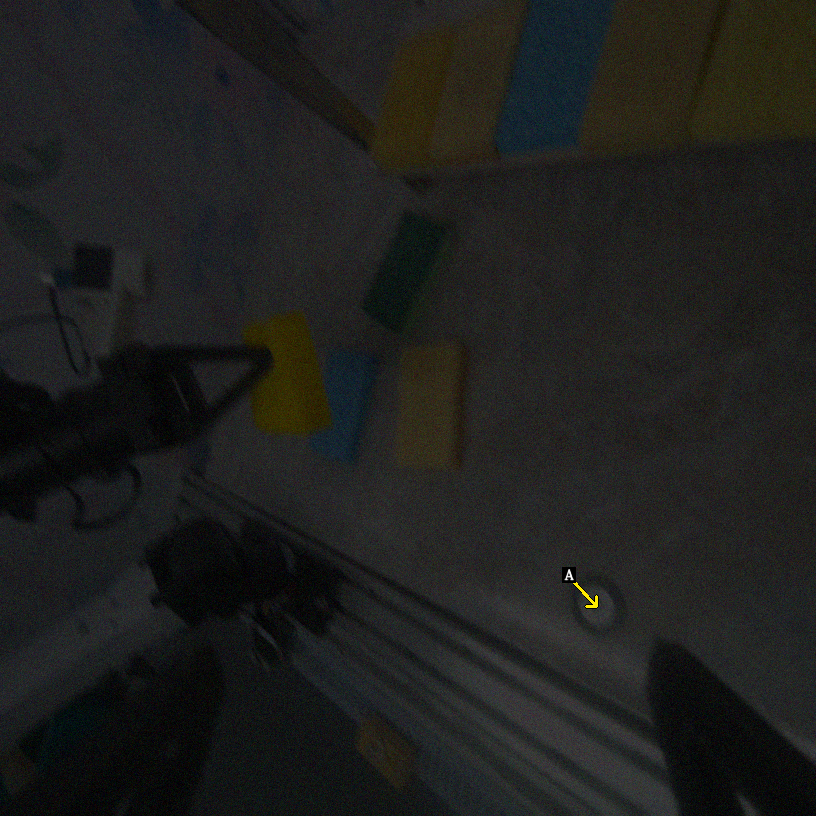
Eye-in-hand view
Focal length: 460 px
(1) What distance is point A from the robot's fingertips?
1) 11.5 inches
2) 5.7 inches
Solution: 1) 11.5 inches
